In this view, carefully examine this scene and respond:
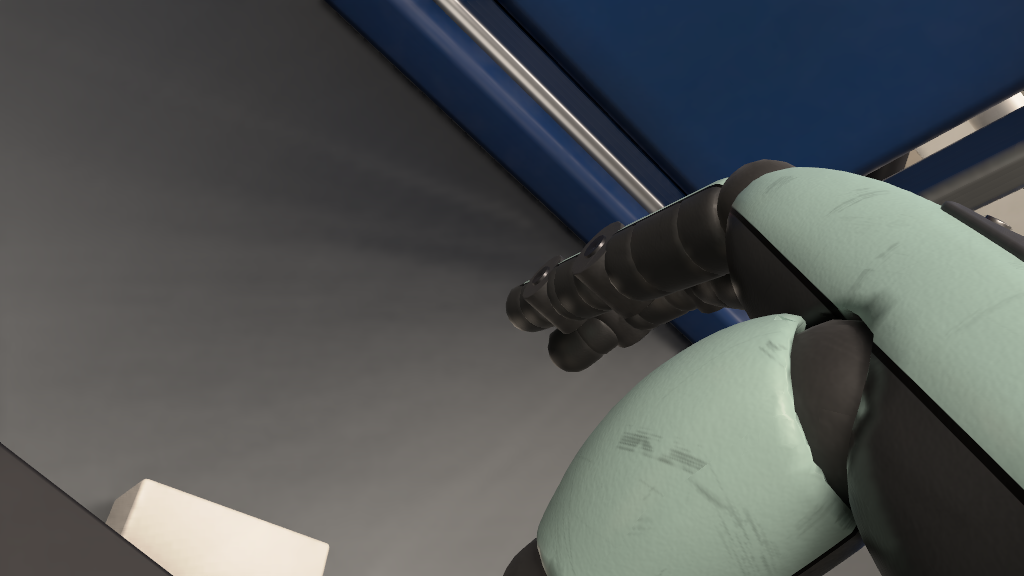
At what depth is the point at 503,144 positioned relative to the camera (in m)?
0.602

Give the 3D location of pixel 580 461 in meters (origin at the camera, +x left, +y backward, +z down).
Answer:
(-0.007, -0.088, 0.019)

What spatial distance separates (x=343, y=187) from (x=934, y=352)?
18.37 inches

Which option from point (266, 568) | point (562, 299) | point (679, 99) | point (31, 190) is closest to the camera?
point (562, 299)

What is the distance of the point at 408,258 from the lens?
518 millimetres

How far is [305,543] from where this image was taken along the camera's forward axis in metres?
0.355

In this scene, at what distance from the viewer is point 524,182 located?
2.039ft

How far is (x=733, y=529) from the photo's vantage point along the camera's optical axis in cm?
7.5

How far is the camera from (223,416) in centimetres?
39.3

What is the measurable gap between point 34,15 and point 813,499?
1.520 ft

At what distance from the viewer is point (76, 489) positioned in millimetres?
337

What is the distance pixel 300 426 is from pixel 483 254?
7.78 inches

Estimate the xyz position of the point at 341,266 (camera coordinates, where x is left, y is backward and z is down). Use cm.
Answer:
(10.0, -47.9, -1.3)

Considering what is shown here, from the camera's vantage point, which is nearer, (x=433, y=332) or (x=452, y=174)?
(x=433, y=332)

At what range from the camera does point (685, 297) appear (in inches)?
6.60

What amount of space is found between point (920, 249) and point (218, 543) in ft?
1.038

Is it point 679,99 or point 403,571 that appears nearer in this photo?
point 403,571

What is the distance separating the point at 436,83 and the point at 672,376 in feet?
1.730

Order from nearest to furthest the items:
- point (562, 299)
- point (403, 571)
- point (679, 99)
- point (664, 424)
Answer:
point (664, 424) < point (562, 299) < point (403, 571) < point (679, 99)

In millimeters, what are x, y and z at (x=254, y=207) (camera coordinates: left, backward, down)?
(143, -456, -45)

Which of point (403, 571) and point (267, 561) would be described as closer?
point (267, 561)

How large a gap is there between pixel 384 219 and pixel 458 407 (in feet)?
0.419

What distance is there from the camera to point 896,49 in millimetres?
555
